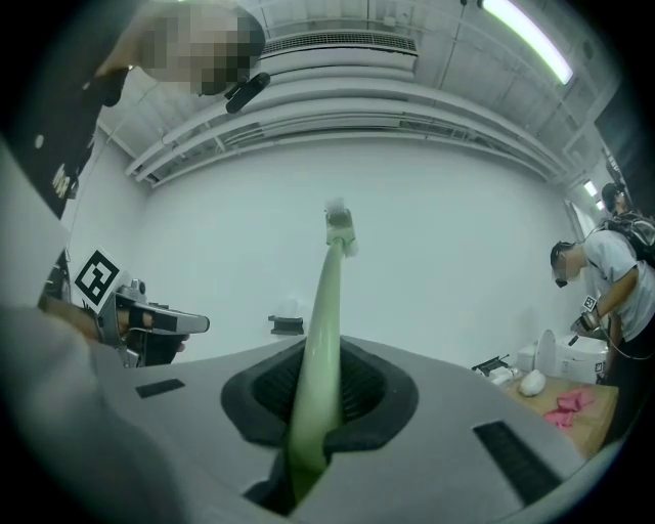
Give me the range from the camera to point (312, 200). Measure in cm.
It's about 105.0 cm away.

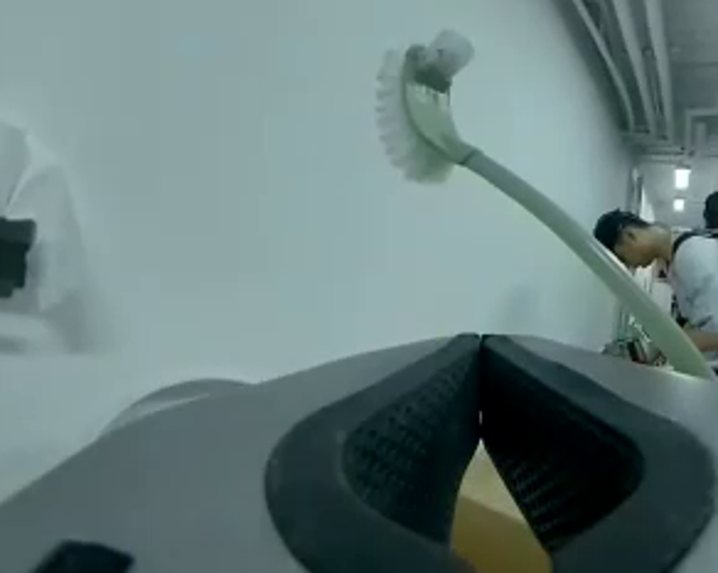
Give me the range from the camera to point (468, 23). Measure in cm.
It's about 93.8 cm away.

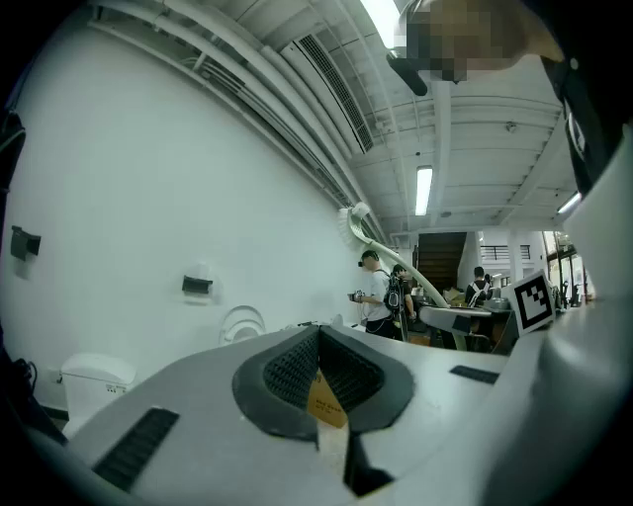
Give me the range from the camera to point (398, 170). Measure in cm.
It's about 191.4 cm away.

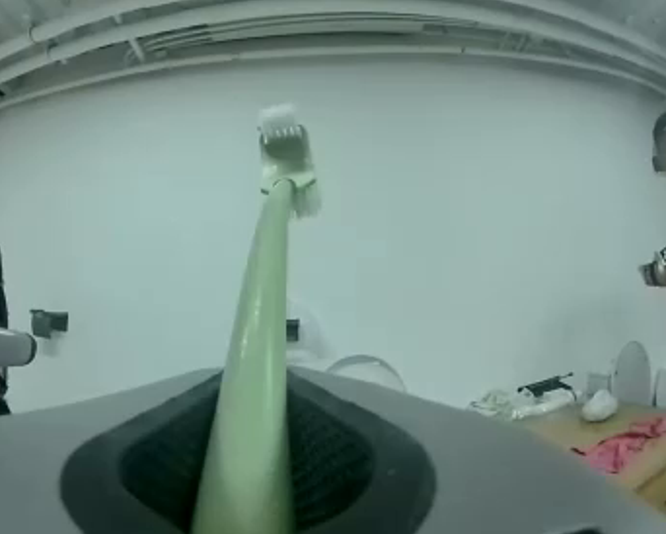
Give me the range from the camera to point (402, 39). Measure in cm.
It's about 142.7 cm away.

